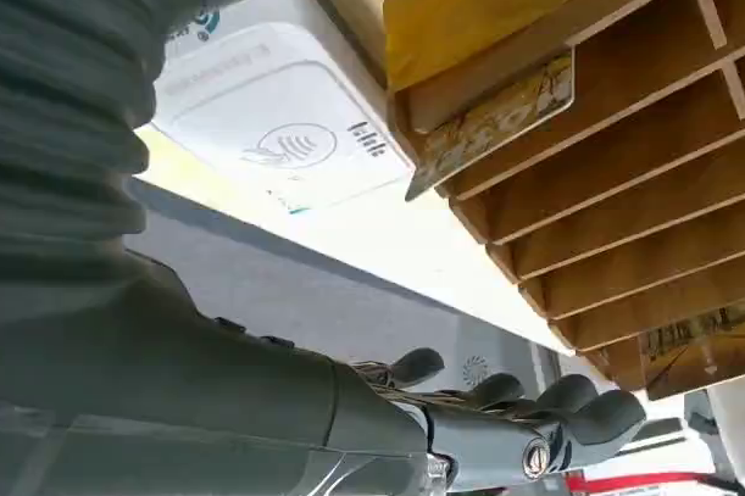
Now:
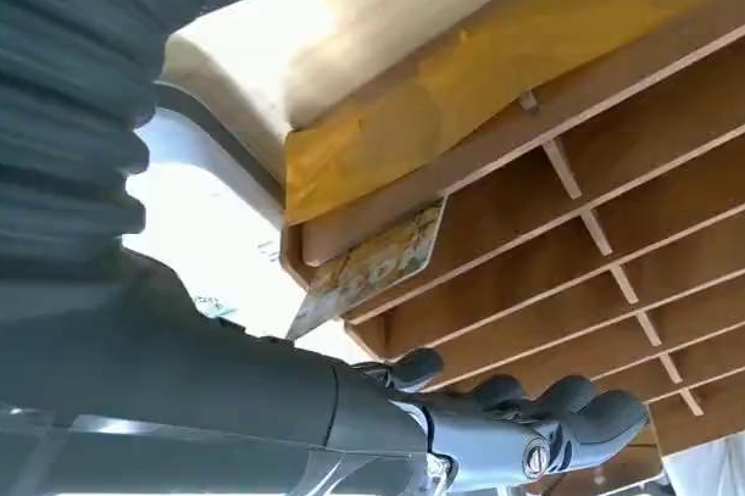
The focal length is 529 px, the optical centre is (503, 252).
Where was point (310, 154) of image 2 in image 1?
[410, 19]
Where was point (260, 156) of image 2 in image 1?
[354, 28]
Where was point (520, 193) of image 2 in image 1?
[647, 50]
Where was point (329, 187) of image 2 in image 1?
[436, 49]
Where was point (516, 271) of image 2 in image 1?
[633, 144]
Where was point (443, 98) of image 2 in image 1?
out of view
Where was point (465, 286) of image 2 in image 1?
[574, 164]
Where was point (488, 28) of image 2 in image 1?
out of view
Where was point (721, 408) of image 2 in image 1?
out of view
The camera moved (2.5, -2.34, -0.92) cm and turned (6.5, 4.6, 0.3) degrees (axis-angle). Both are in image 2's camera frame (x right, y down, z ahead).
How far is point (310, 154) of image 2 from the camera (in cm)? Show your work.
Same point in image 1: (410, 19)
Lens distortion: small
With the camera's turn undone = (410, 19) rotated by (-6.5, -4.6, -0.3) degrees = (369, 85)
Shift in y = 85 − 154 = -69 px
Pixels from centre = 85 − 252 = -167 px
Depth = (focal length × move down − pixels from centre × move ahead) ÷ shift = (529 × (-2.34) − (-167) × (-0.92)) ÷ (-69) = (-1237.86 − 153.64) ÷ (-69) = -1391.5 ÷ (-69) = 20.2 cm
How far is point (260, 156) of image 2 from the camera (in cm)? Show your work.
Same point in image 1: (354, 28)
Lens distortion: small
With the camera's turn undone = (354, 28) rotated by (-6.5, -4.6, -0.3) degrees = (313, 92)
Shift in y = 92 − 156 = -64 px
Pixels from centre = 92 − 252 = -160 px
Depth = (focal length × move down − pixels from centre × move ahead) ÷ shift = (529 × (-2.34) − (-160) × (-0.92)) ÷ (-64) = (-1237.86 − 147.2) ÷ (-64) = -1385.06 ÷ (-64) = 21.6 cm
